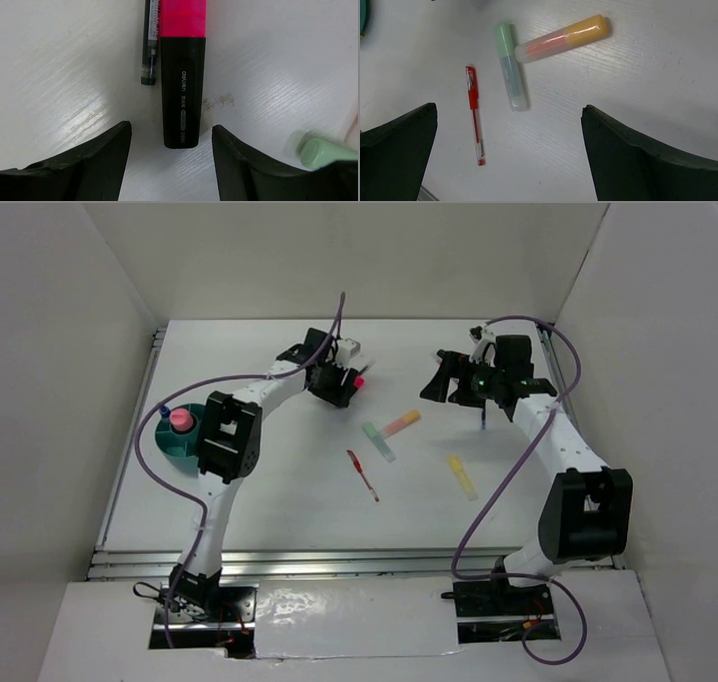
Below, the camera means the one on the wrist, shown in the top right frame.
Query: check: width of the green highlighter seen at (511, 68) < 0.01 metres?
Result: no
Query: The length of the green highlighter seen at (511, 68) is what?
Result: approx. 0.118 metres
